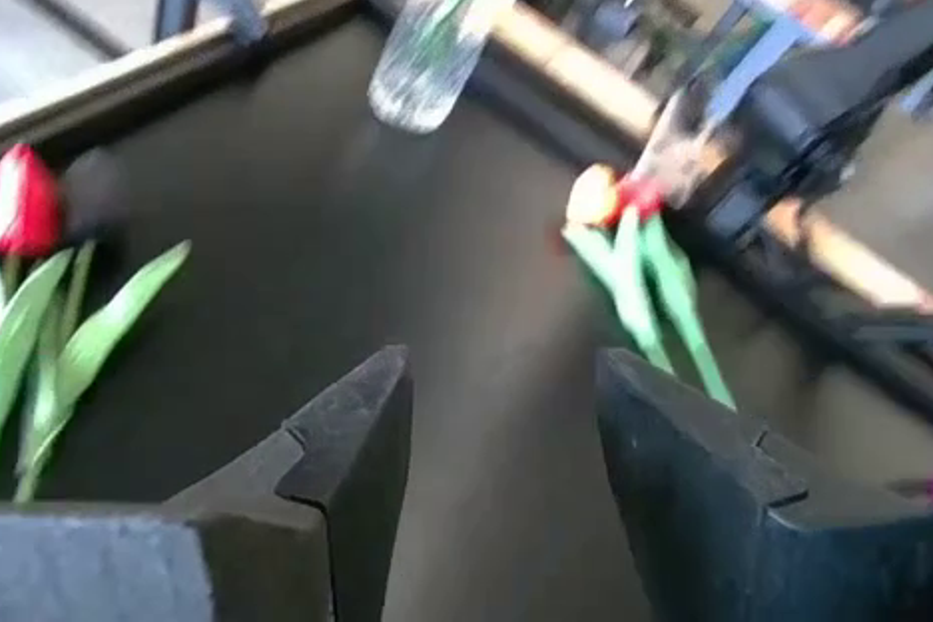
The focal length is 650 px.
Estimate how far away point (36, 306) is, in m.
0.279
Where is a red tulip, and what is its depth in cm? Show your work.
Location: (20, 220)
Opposite edges: (10, 254), (41, 161)
Apparent span = √((41 − 10)² + (254 − 161)²) = 98 px
Real span ≈ 4.4 cm
Distance from the camera = focal length × real span / apparent span = 650 × 4.4 / 98 = 29.2 cm
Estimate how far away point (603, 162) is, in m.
0.557
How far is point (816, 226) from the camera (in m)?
0.657
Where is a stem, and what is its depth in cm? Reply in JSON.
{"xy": [82, 262], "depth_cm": 30.5}
